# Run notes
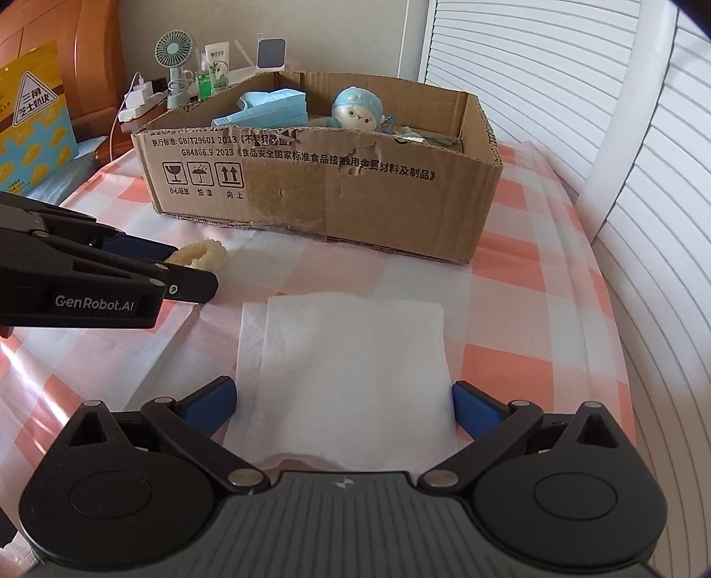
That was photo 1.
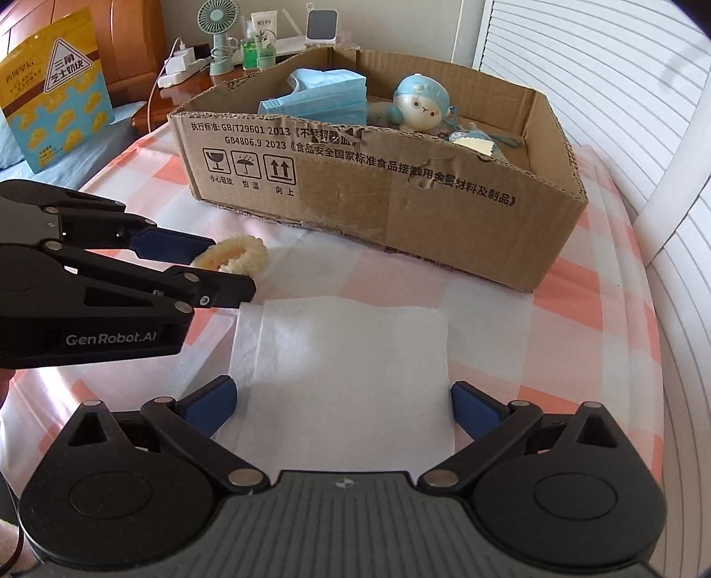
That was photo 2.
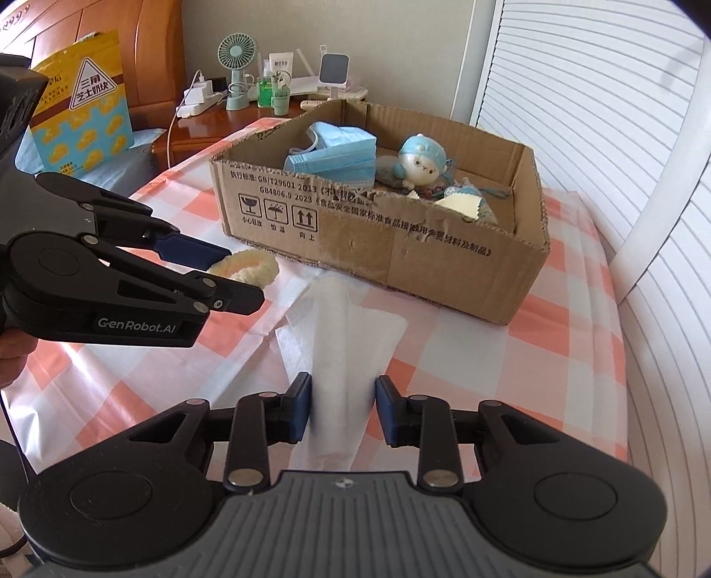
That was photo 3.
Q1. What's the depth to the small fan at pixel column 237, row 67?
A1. about 64.1 centimeters

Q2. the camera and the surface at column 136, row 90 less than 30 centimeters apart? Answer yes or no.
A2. no

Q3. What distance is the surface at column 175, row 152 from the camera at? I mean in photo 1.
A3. about 19.1 centimeters

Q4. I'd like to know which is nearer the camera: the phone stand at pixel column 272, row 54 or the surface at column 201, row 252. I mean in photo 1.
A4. the surface at column 201, row 252

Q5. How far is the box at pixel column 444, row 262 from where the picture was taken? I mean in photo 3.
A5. about 21.1 centimeters

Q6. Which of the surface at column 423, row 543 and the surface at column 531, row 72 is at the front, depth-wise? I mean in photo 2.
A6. the surface at column 423, row 543

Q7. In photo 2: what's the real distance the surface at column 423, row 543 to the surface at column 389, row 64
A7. about 41.0 centimeters

